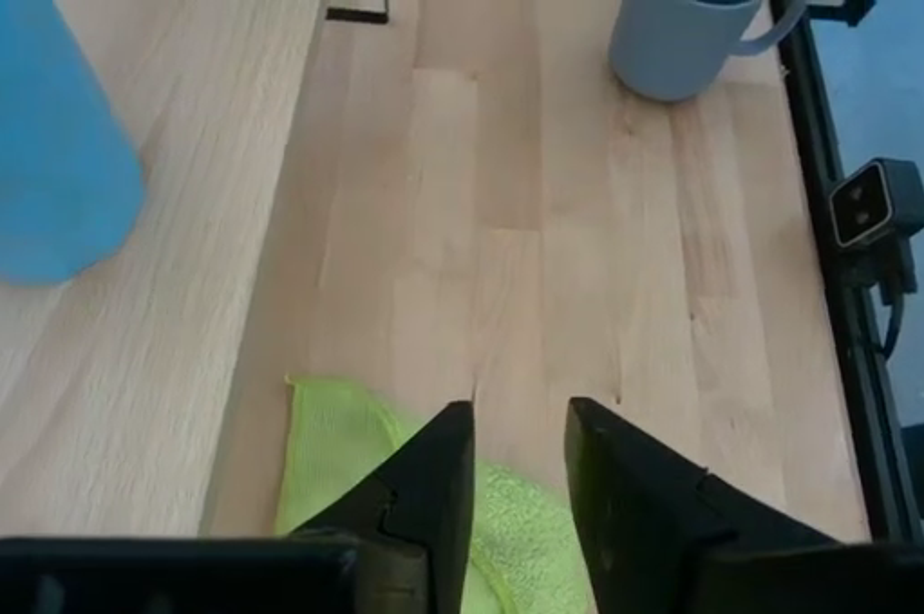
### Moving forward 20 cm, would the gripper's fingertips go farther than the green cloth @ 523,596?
Yes

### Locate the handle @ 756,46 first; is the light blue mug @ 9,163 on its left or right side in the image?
Left

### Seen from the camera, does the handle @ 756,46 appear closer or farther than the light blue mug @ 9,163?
Farther

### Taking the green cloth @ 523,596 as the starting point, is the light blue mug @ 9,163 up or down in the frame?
Up

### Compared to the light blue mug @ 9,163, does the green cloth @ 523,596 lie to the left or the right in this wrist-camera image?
Right

